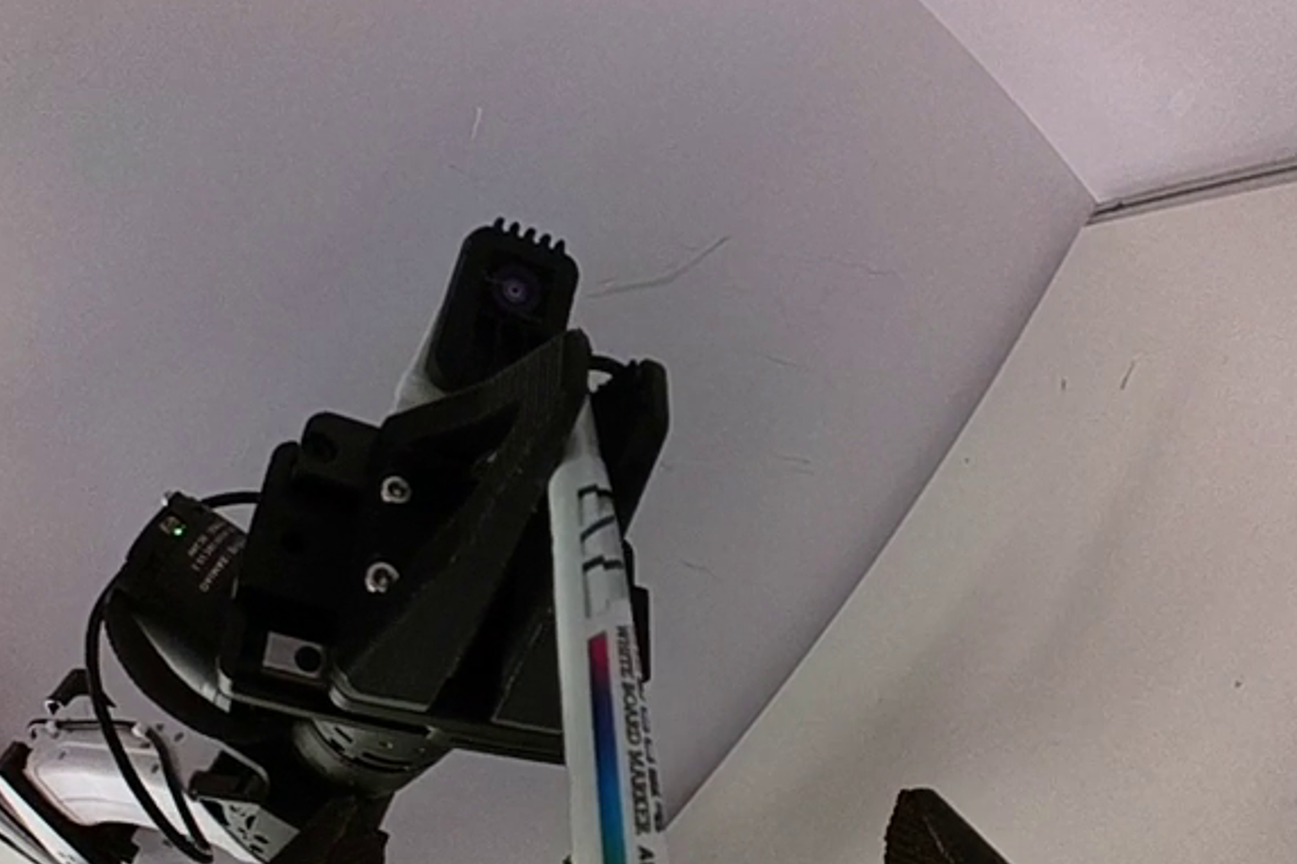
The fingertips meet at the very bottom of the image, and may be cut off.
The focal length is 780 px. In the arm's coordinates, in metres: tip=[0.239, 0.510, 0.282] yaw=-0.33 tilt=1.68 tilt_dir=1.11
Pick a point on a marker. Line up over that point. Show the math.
Marker: pixel (608, 724)
Spot straight below the gripper: below the image
Offset right in the image: about 0.010 m
Offset up in the image: about 0.000 m
Image right, in the arm's axes = (cos(yaw), sin(yaw)) = (cos(-0.33), sin(-0.33)) = (0.946, -0.324)
Image up, in the arm's axes = (-sin(yaw), cos(yaw)) = (0.324, 0.946)
Move = offset right * image right + offset up * image up = 0.010 * (0.946, -0.324) + 0.000 * (0.324, 0.946) = (0.009, -0.003) m
New position = tip + move = (0.239, 0.510) + (0.009, -0.003) = (0.248, 0.507) m
Length of the move = sqrt(0.009^2 + (-0.003)^2) = 0.009 m
Lined up already (within 0.02 m)? 0.009 < 0.02, so yes
